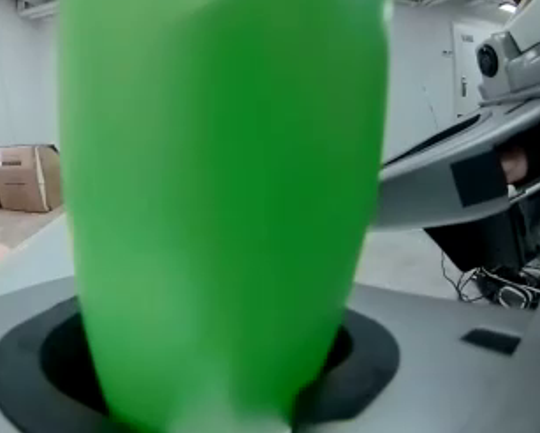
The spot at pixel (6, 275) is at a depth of 44 cm.
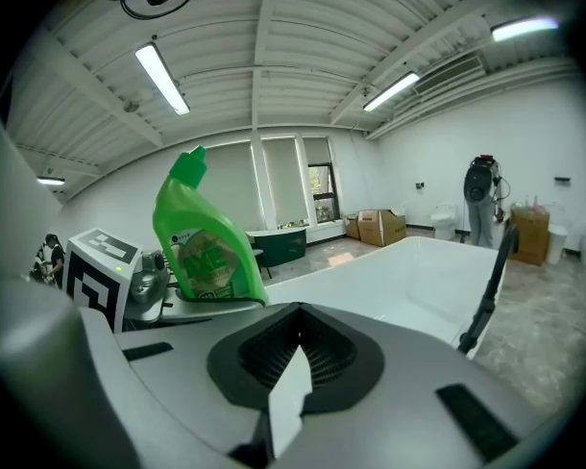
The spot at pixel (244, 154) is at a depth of 273 cm.
